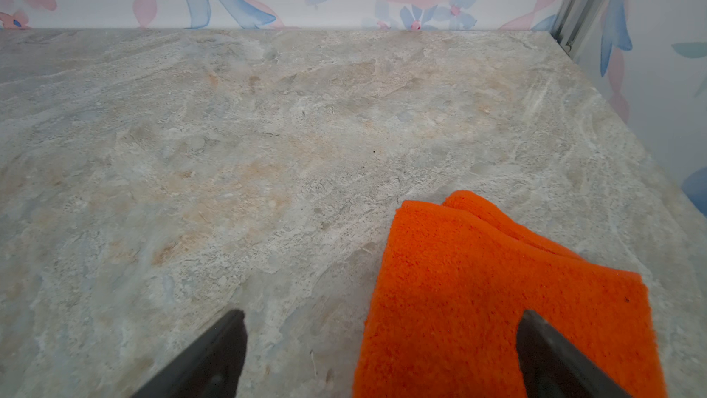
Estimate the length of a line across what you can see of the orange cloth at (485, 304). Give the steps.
Real span: about 15.5 cm
Endpoints: (370, 304), (649, 304)
Span in pixels = 649 - 370 = 279 px
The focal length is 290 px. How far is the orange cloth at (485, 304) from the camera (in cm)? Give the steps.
Depth = focal length * real span / span in pixels = 290 * 15.5 / 279 = 16.1 cm
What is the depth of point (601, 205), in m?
0.224
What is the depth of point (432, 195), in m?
0.226
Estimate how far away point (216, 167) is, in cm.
23.8
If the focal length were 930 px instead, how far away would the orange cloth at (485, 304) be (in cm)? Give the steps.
Depth = focal length * real span / span in pixels = 930 * 15.5 / 279 = 51.7 cm
